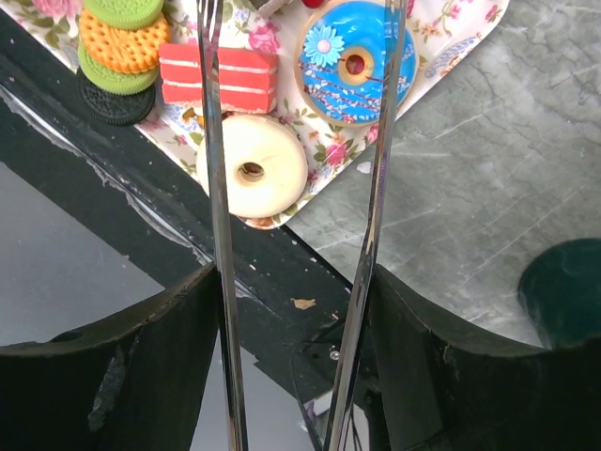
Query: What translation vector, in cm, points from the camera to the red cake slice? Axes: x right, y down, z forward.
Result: [-3.4, -8.7, 20.9]
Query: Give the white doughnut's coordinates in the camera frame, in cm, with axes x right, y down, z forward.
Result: [-2.7, -2.3, 23.3]
